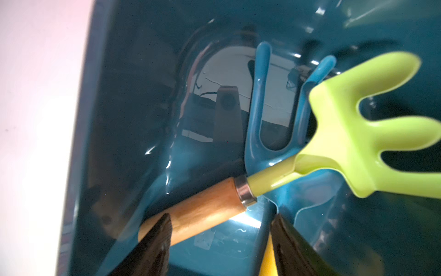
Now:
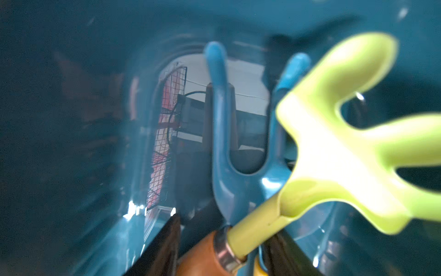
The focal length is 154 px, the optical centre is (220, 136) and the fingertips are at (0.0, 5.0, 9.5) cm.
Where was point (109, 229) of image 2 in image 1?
[157, 177]
